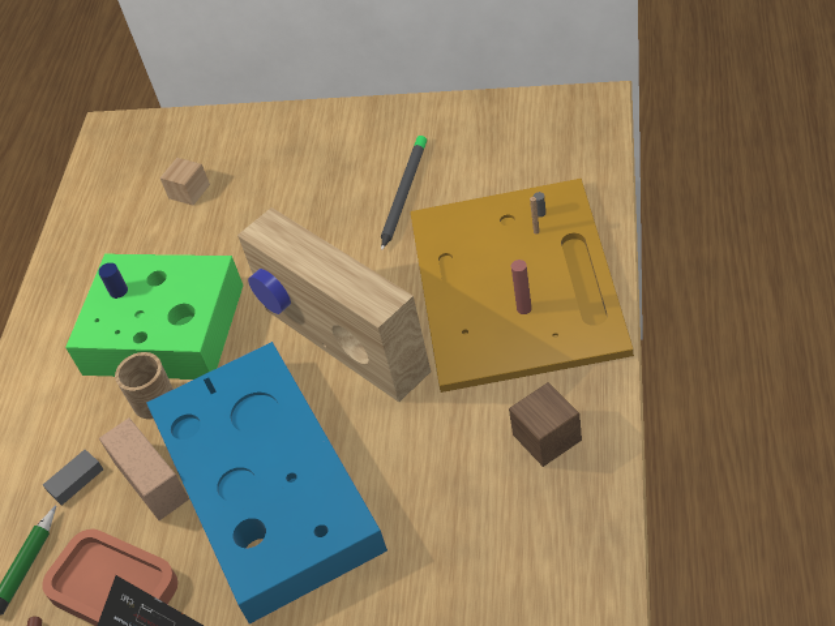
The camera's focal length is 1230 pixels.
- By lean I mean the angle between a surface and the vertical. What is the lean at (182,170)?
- 90°
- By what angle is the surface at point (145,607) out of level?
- 57°
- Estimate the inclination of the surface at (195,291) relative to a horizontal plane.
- 0°
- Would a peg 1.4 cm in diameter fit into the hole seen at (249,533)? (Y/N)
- Y
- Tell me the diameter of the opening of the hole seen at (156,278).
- 1.8 cm
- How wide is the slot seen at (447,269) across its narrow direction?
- 1.3 cm
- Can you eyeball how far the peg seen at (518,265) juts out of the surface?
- 5.5 cm
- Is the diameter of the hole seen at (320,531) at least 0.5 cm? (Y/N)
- Y
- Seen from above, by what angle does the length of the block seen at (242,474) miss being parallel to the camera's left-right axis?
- 63°
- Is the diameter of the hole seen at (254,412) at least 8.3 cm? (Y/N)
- N
